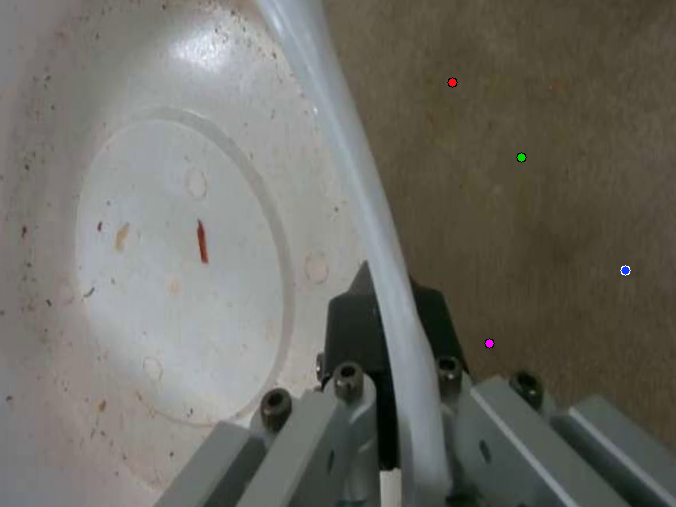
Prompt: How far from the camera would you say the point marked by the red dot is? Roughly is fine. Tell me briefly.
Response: Approximately 65 centimetres.

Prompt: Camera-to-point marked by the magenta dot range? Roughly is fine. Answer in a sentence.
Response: The point marked by the magenta dot sits about 66 centimetres away.

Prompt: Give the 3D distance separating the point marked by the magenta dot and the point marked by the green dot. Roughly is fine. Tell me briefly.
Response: Just about 25 centimetres.

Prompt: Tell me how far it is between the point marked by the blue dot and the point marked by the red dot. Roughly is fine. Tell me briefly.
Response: approx 36 centimetres

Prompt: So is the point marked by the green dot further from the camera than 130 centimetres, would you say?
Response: nope

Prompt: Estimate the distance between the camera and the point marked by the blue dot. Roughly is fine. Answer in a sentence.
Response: The point marked by the blue dot sits about 57 centimetres away.

